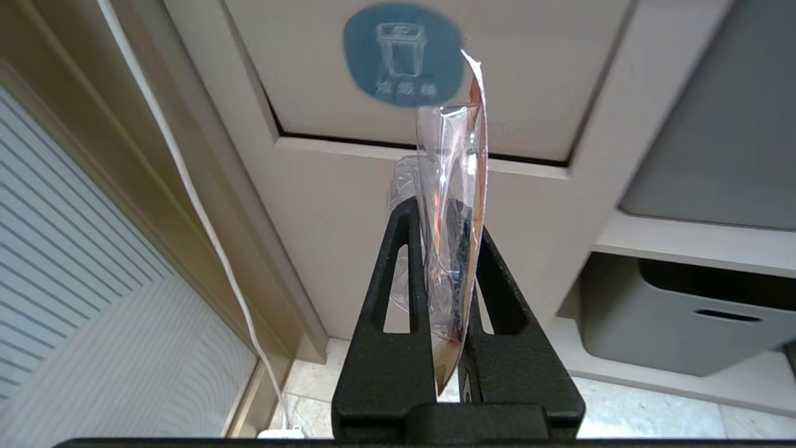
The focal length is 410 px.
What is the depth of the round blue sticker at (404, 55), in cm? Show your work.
True span ≈ 9.4 cm
Edge pixels: (345, 55), (460, 55)
Span in the image = 460 - 345 = 115 px
Distance from the camera = focal length * true span / span in the image = 410 * 9.4 / 115 = 33.5 cm
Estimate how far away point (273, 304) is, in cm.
66.3
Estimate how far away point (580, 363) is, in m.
0.787
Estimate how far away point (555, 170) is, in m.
0.392
